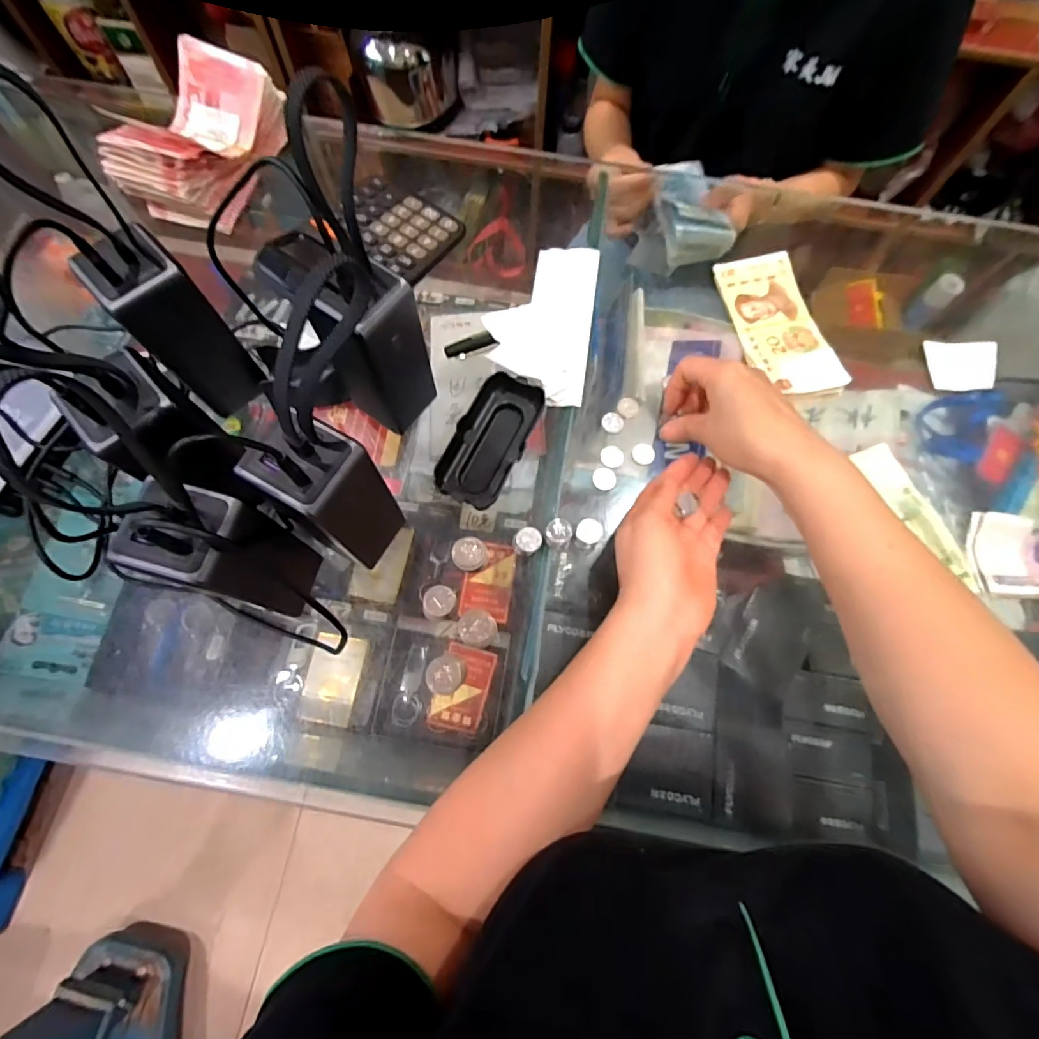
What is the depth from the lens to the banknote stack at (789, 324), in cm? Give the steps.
Edges: (742, 259), (811, 394)
Real size across the view: about 13.6 cm
Size in pixels = sqrt((811 - 742)^2 + (394 - 259)^2) = 152 px
Focal length: about 500 px
Depth = focal length * real size / size in pixels = 500 * 13.6 / 152 = 44.7 cm
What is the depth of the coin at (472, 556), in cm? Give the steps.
Edges: (450, 554), (489, 554)
Real size across the view: about 2.8 cm
Size in pixels = 489 - 450 = 39 px
Depth = focal length * real size / size in pixels = 500 * 2.8 / 39 = 35.9 cm
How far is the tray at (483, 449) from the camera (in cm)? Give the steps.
Edges: (520, 379), (458, 502)
Real size across the view: about 10.8 cm
Size in pixels = sqrt((520 - 458)^2 + (502 - 379)^2) = 138 px
Depth = focal length * real size / size in pixels = 500 * 10.8 / 138 = 39.1 cm
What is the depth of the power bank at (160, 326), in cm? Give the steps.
Edges: (98, 241), (247, 404)
Real size across the view: about 14.9 cm
Size in pixels = sqrt((247 - 98)^2 + (404 - 241)^2) = 221 px
Depth = focal length * real size / size in pixels = 500 * 14.9 / 221 = 33.7 cm
